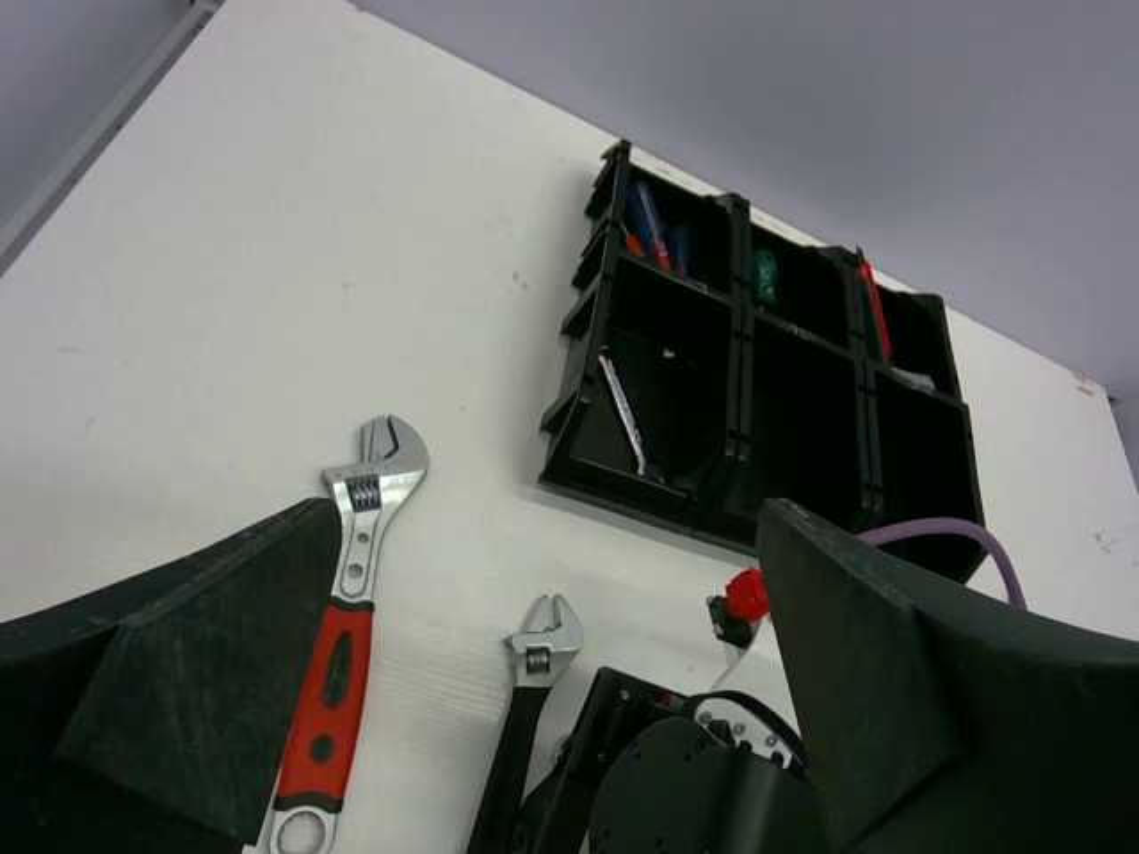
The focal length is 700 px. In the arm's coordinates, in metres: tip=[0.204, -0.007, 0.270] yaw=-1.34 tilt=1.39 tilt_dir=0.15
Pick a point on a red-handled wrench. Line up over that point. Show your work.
Red-handled wrench: pixel (333, 669)
Spot straight below the gripper: (363, 691)
Gap right in the image ≈ -0.017 m
Gap up in the image ≈ 0.009 m
Image right, in the arm's axes = (cos(yaw), sin(yaw)) = (cos(-1.34), sin(-1.34)) = (0.229, -0.973)
Image up, in the arm's axes = (-sin(yaw), cos(yaw)) = (0.973, 0.229)
Move = gap right * image right + gap up * image up = -0.017 * (0.229, -0.973) + 0.009 * (0.973, 0.229) = (0.005, 0.019) m
New position = tip + move = (0.204, -0.007) + (0.005, 0.019) = (0.209, 0.012) m
Length of the move = sqrt(0.005^2 + 0.019^2) = 0.01965 m
Lined up already (within 0.02 m)? 0.01965 < 0.02, so yes
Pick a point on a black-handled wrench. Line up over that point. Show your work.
Black-handled wrench: pixel (520, 721)
Spot straight below the gripper: (363, 691)
Gap right in the image ≈ 0.093 m
Gap up in the image ≈ -0.011 m
Image right, in the arm's axes = (cos(yaw), sin(yaw)) = (cos(-1.34), sin(-1.34)) = (0.229, -0.973)
Image up, in the arm's axes = (-sin(yaw), cos(yaw)) = (0.973, 0.229)
Move = gap right * image right + gap up * image up = 0.093 * (0.229, -0.973) + (-0.011) * (0.973, 0.229) = (0.011, -0.093) m
New position = tip + move = (0.204, -0.007) + (0.011, -0.093) = (0.215, -0.100) m
Length of the move = sqrt(0.011^2 + (-0.093)^2) = 0.094 m
Lined up already (within 0.02 m)? 0.094 >= 0.02, so no
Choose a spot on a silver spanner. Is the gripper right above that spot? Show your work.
Silver spanner: pixel (622, 408)
Spot straight below the gripper: (363, 691)
Gap right in the image ≈ 0.167 m
Gap up in the image ≈ 0.220 m
Image right, in the arm's axes = (cos(yaw), sin(yaw)) = (cos(-1.34), sin(-1.34)) = (0.229, -0.973)
Image up, in the arm's axes = (-sin(yaw), cos(yaw)) = (0.973, 0.229)
Move = gap right * image right + gap up * image up = 0.167 * (0.229, -0.973) + 0.220 * (0.973, 0.229) = (0.252, -0.112) m
New position = tip + move = (0.204, -0.007) + (0.252, -0.112) = (0.456, -0.119) m
Length of the move = sqrt(0.252^2 + (-0.112)^2) = 0.276 m
Lined up (within 0.02 m)? 0.276 >= 0.02, so no
